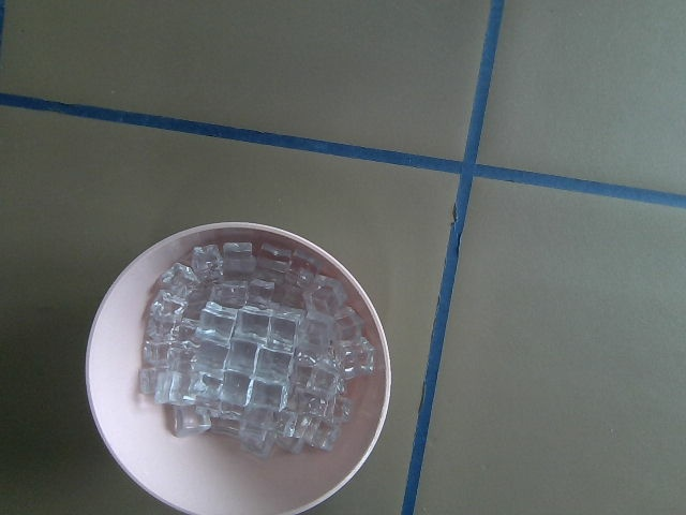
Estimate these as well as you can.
Input: How much distance separates the camera from point (662, 384)? Reply in plain English.
Output: The distance from the camera to point (662, 384) is 16.1 inches.
Input: Say the depth of point (236, 234). Reply in plain English.
Output: From the viewpoint of this photo, point (236, 234) is 13.4 inches away.
Input: Is point (595, 77) less than 30 inches from the camera?
Output: Yes.
Input: what's the real distance point (595, 77) to point (656, 456)
Reply in plain English.
Output: Measured point to point, point (595, 77) and point (656, 456) are 12.5 inches apart.
Input: what is distance of point (601, 48) to the camera
Reply in plain English.
Output: Measured from the camera, point (601, 48) is 15.4 inches away.
Input: If I'm looking through this camera, how far away is point (20, 288)? Reply in plain English.
Output: Judging by eye, point (20, 288) is 16.8 inches from the camera.
